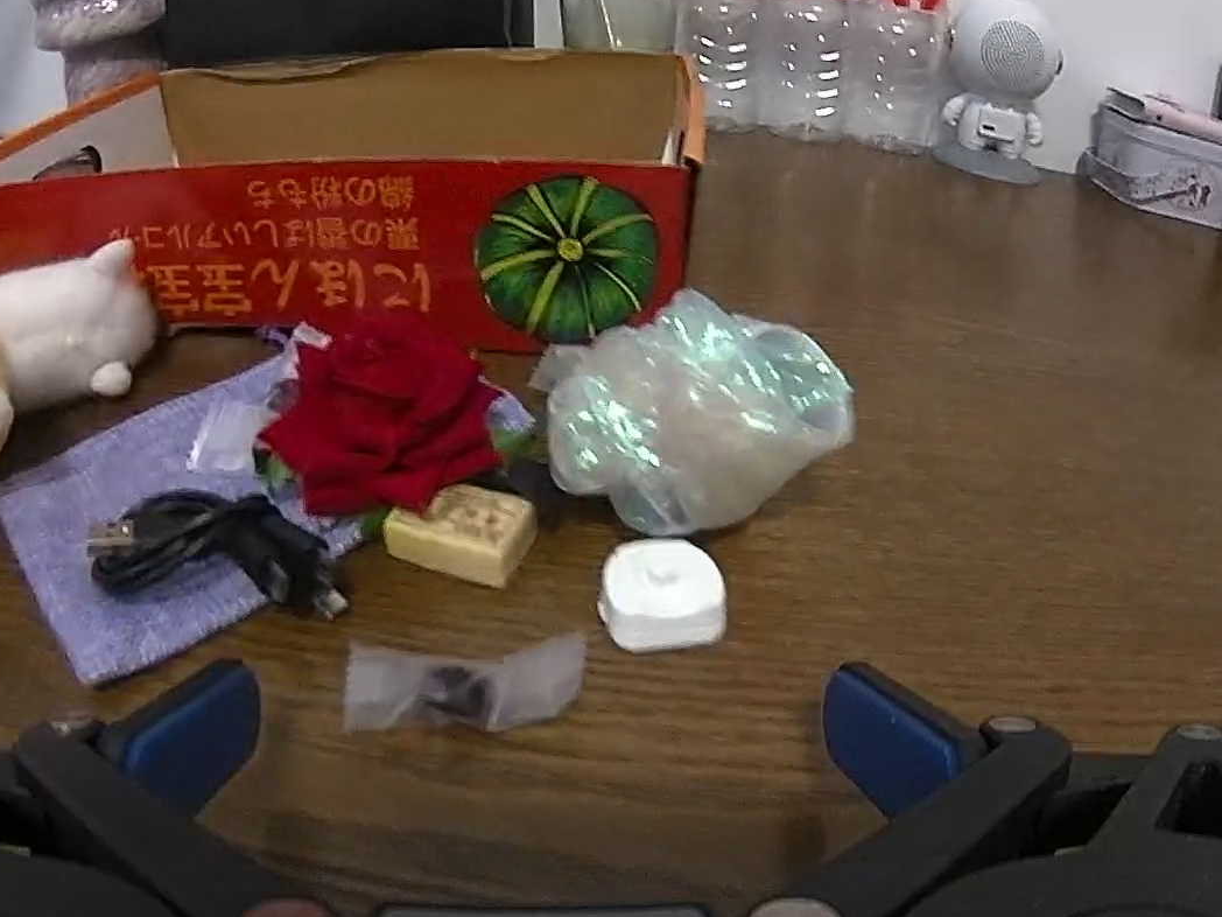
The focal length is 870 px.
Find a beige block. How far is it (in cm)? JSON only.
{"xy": [463, 536], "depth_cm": 20.1}
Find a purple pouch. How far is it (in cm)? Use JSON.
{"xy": [121, 636], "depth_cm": 18.1}
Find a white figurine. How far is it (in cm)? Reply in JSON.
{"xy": [997, 96], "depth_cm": 50.9}
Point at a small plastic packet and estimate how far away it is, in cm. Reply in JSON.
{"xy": [463, 681], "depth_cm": 16.7}
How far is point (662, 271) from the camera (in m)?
0.269
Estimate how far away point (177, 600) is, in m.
0.192
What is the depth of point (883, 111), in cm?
55.9
